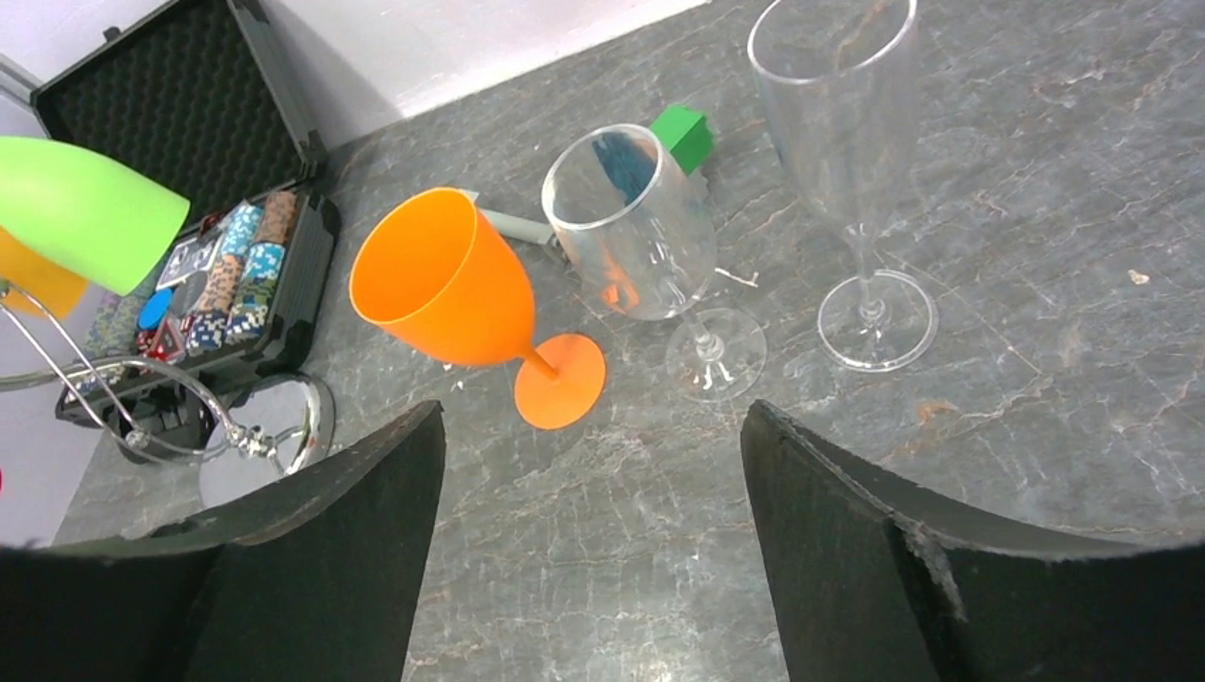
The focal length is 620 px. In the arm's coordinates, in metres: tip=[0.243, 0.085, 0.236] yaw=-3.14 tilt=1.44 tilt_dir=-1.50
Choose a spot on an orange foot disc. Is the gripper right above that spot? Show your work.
Orange foot disc: at (554, 401)
Spot straight below the gripper: (781, 572)
Offset right in the picture ~ -0.142 m
Offset up in the picture ~ 0.126 m
Picture right, in the arm's axes = (cos(yaw), sin(yaw)) = (cos(-3.14), sin(-3.14)) = (-1.000, -0.002)
Picture up, in the arm's axes = (-sin(yaw), cos(yaw)) = (0.002, -1.000)
Move = offset right * picture right + offset up * picture up = -0.142 * (-1.000, -0.002) + 0.126 * (0.002, -1.000) = (0.142, -0.126) m
Goal = tip + move = (0.243, 0.085) + (0.142, -0.126) = (0.385, -0.041) m
Length of the move = sqrt(0.142**2 + (-0.126)**2) = 0.190 m
Lined up (within 0.02 m)? 0.190 >= 0.02, so no
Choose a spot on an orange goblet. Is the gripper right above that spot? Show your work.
Orange goblet: at (415, 273)
Spot straight below the gripper: (781, 572)
Offset right in the picture ~ -0.162 m
Offset up in the picture ~ 0.155 m
Picture right, in the arm's axes = (cos(yaw), sin(yaw)) = (cos(-3.14), sin(-3.14)) = (-1.000, -0.002)
Picture up, in the arm's axes = (-sin(yaw), cos(yaw)) = (0.002, -1.000)
Move = offset right * picture right + offset up * picture up = -0.162 * (-1.000, -0.002) + 0.155 * (0.002, -1.000) = (0.162, -0.155) m
Goal = tip + move = (0.243, 0.085) + (0.162, -0.155) = (0.405, -0.070) m
Length of the move = sqrt(0.162**2 + (-0.155)**2) = 0.224 m
Lined up (within 0.02 m)? 0.224 >= 0.02, so no
